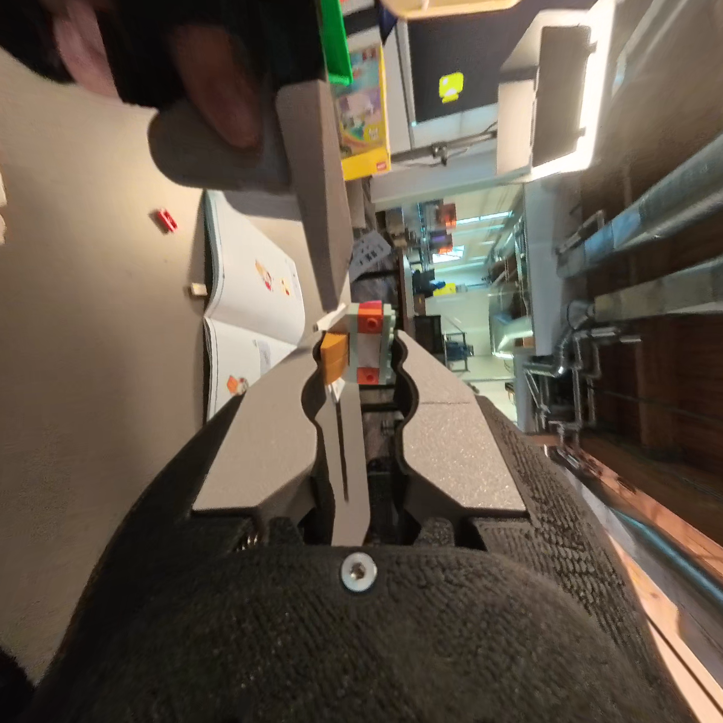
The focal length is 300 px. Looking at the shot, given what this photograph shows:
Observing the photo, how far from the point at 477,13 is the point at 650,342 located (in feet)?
11.63

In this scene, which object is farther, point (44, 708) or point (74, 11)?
point (74, 11)

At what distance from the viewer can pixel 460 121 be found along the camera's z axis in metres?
4.20

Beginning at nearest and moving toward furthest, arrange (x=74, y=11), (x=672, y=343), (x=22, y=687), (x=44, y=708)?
(x=44, y=708) < (x=74, y=11) < (x=22, y=687) < (x=672, y=343)

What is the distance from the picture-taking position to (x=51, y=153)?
6.37 inches

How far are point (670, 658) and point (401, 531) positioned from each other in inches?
158.79

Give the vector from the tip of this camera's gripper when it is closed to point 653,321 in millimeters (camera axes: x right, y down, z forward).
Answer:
(3158, -420, 3122)

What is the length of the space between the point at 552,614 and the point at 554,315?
5.51 m

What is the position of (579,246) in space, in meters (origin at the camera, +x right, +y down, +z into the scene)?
(2.922, -1.543, 4.069)

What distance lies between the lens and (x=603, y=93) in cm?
46.2

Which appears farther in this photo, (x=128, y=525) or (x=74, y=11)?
(x=74, y=11)

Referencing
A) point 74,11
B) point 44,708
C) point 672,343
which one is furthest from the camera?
point 672,343

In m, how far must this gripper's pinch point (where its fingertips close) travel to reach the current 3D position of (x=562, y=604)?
0.12

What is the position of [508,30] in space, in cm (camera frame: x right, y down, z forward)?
(73.6, -165.3, 151.4)

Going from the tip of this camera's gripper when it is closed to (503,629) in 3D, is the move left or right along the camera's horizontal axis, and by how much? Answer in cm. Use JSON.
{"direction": "right", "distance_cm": 2.1}

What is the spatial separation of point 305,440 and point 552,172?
26.71 inches

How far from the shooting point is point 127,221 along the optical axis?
0.656ft

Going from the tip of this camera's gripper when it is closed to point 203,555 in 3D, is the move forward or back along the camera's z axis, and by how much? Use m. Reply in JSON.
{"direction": "back", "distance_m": 0.097}

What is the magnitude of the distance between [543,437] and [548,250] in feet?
9.48

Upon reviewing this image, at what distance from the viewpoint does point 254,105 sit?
0.09 metres

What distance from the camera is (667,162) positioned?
2.88 meters

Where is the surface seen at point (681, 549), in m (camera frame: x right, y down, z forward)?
(2.675, 1.574, 2.533)

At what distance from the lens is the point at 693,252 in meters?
2.82

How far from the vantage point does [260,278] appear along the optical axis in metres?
0.33

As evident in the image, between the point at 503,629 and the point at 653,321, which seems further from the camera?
the point at 653,321

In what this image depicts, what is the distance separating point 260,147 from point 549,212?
19.093 ft

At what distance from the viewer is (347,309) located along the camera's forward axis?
0.414 feet
